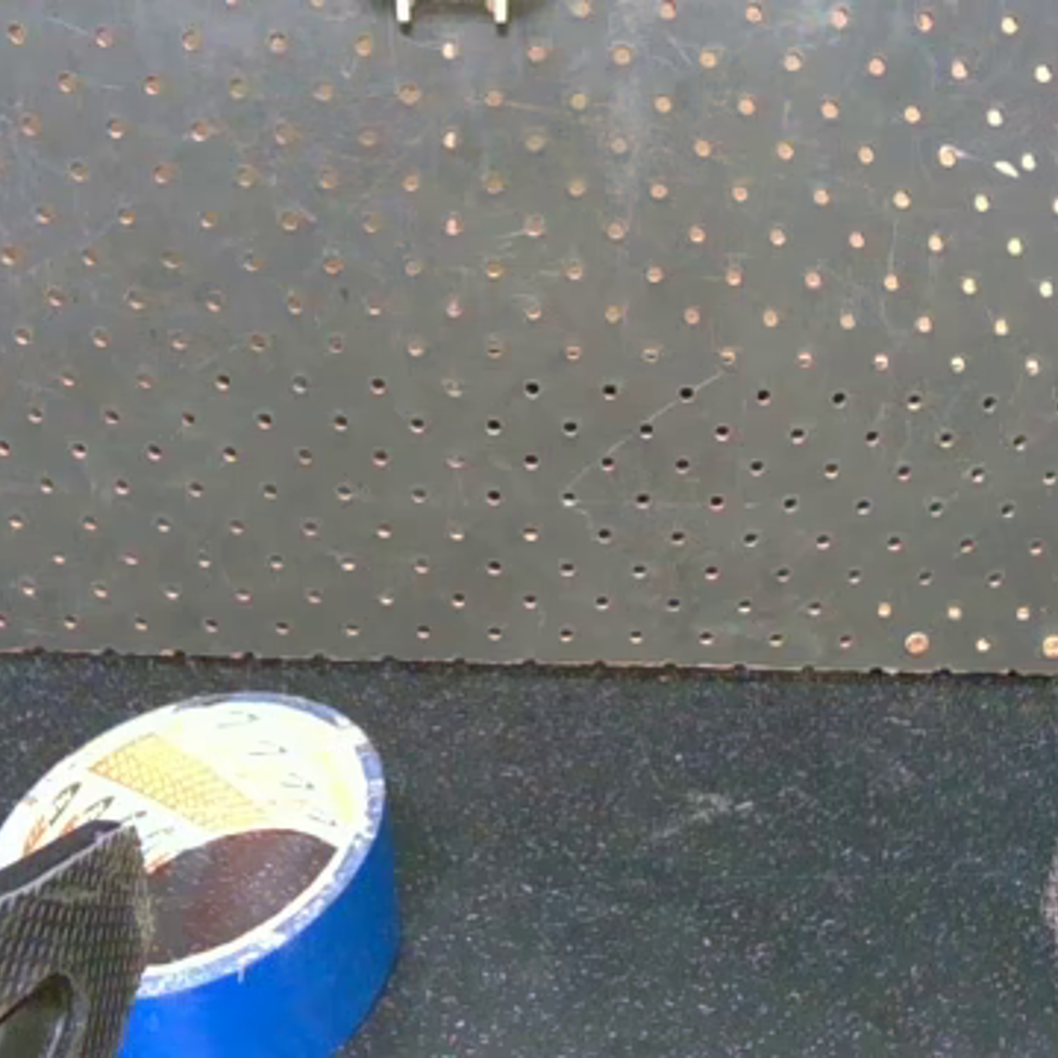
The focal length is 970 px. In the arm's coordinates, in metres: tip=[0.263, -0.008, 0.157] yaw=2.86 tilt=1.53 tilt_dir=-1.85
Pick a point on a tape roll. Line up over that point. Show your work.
Tape roll: at (236, 777)
Where the gripper would land: below the image
Error right in the image ≈ -0.102 m
Error up in the image ≈ 0.130 m
Image right, in the arm's axes = (cos(yaw), sin(yaw)) = (cos(2.86), sin(2.86)) = (-0.961, 0.278)
Image up, in the arm's axes = (-sin(yaw), cos(yaw)) = (-0.278, -0.961)
Move = error right × image right + error up × image up = -0.102 × (-0.961, 0.278) + 0.130 × (-0.278, -0.961) = (0.062, -0.153) m
New position = tip + move = (0.263, -0.008) + (0.062, -0.153) = (0.325, -0.161) m
Length of the move = √(0.062² + (-0.153)²) = 0.165 m
Already lined up (within 0.02 m)? 0.165 ≥ 0.02, so no
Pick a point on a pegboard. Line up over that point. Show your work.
Pegboard: at (642, 333)
Where the gripper would land: below the image
Error right in the image ≈ 0.010 m
Error up in the image ≈ 0.232 m
Image right, in the arm's axes = (cos(yaw), sin(yaw)) = (cos(2.86), sin(2.86)) = (-0.961, 0.278)
Image up, in the arm's axes = (-sin(yaw), cos(yaw)) = (-0.278, -0.961)
Move = error right × image right + error up × image up = 0.010 × (-0.961, 0.278) + 0.232 × (-0.278, -0.961) = (-0.074, -0.220) m
New position = tip + move = (0.263, -0.008) + (-0.074, -0.220) = (0.189, -0.228) m
Length of the move = √((-0.074)² + (-0.220)²) = 0.232 m
Already lined up (within 0.02 m)? 0.232 ≥ 0.02, so no
